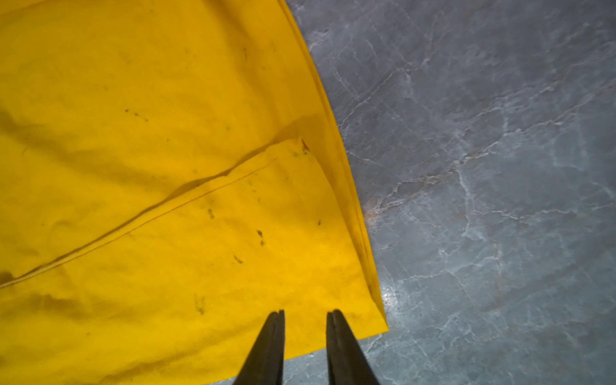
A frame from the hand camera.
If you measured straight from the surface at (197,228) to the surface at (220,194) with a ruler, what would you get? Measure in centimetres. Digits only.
2.7
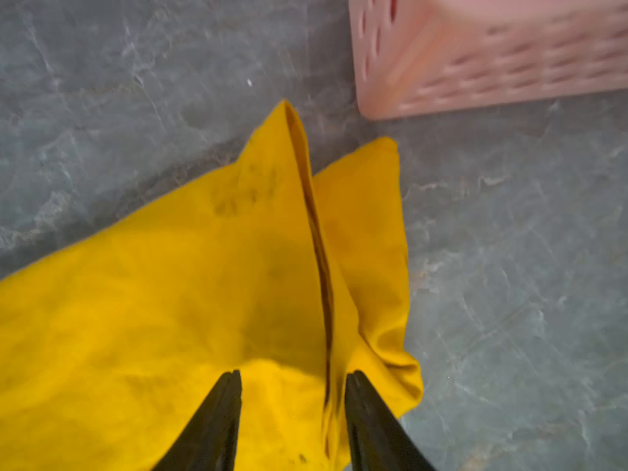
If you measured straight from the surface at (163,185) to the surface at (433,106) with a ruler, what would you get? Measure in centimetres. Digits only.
12.8
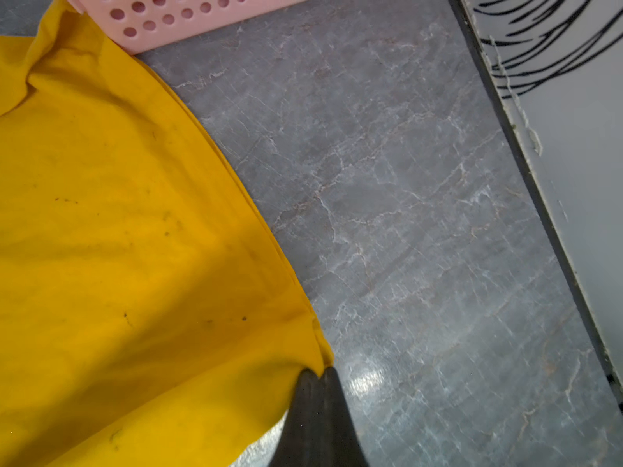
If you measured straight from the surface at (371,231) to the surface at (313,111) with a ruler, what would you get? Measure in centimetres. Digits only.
11.2
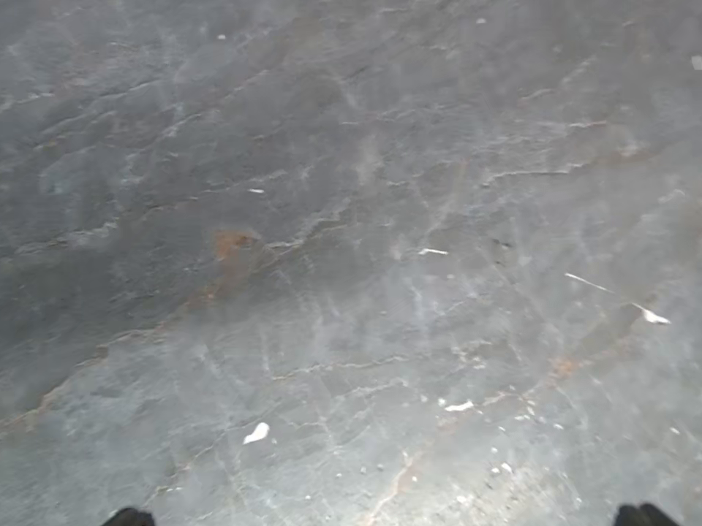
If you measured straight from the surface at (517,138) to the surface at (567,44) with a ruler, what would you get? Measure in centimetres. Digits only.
6.2
